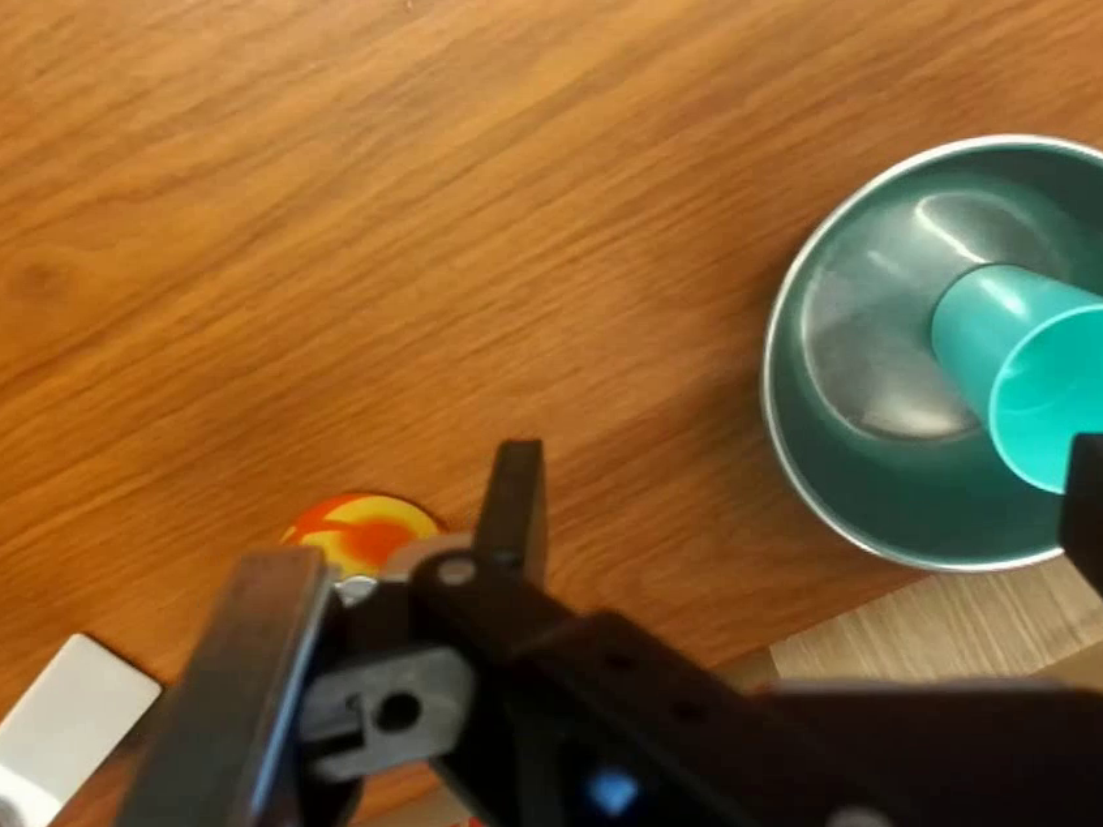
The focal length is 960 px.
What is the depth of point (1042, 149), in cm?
24.4
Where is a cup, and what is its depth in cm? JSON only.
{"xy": [1063, 363], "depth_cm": 27.7}
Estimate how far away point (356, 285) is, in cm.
29.9
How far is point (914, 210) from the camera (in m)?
0.292
